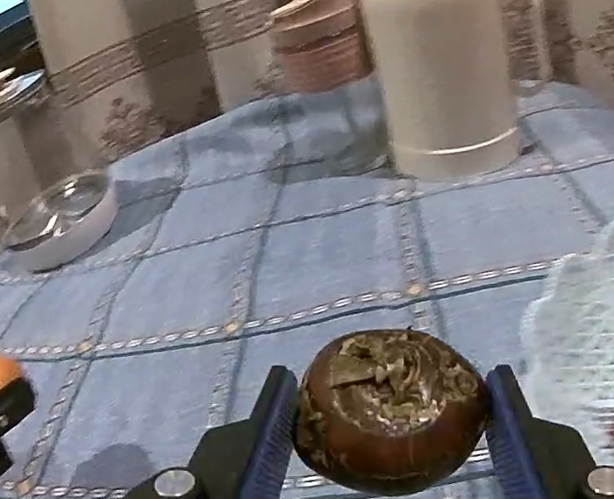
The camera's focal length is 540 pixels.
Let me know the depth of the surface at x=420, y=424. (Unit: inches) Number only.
4.1
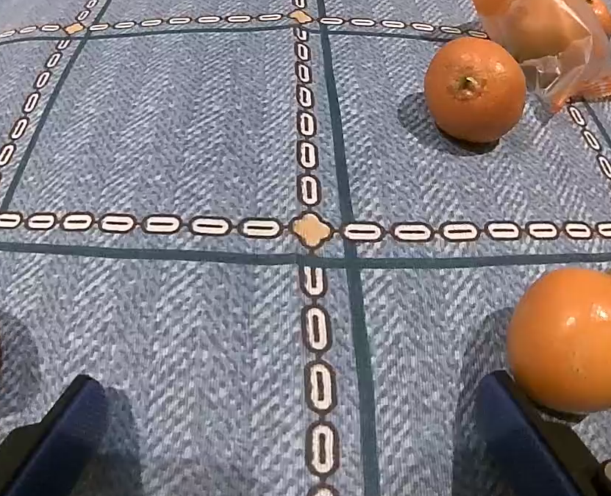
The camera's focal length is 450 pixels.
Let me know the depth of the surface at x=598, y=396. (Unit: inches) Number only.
3.4
